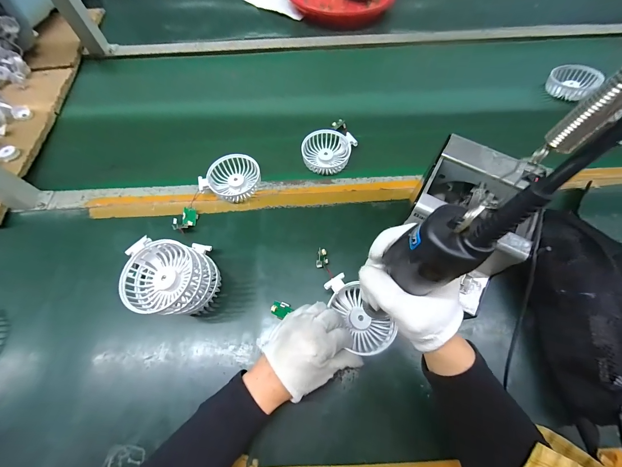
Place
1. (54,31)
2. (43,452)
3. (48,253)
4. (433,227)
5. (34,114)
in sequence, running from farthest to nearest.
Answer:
1. (54,31)
2. (34,114)
3. (48,253)
4. (43,452)
5. (433,227)

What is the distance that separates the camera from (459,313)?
8.90 inches

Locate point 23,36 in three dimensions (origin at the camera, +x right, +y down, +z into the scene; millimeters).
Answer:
(-654, -448, 610)

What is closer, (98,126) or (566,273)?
(566,273)

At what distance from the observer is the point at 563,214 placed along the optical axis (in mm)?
374

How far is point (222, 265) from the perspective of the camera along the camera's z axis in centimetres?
42.6

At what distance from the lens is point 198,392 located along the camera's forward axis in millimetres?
355

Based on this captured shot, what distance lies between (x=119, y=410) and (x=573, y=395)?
22.56 inches

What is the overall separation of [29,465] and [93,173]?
465 millimetres

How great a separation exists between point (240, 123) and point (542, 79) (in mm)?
630

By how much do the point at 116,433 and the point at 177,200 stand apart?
342 mm

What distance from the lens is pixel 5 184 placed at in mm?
438

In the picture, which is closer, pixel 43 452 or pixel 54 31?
pixel 43 452

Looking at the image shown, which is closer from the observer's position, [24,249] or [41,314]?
[41,314]

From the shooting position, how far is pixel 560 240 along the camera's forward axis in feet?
1.202

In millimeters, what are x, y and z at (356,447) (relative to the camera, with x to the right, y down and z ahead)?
(56, 261, 326)

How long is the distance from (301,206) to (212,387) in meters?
0.296

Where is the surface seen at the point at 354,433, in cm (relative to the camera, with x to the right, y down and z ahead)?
(5.5, 24.9, 33.2)

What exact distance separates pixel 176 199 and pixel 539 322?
1.934 ft

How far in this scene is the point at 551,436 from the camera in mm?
285

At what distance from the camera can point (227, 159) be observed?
0.480 meters

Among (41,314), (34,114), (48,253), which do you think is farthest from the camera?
(34,114)

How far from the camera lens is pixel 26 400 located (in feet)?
1.196
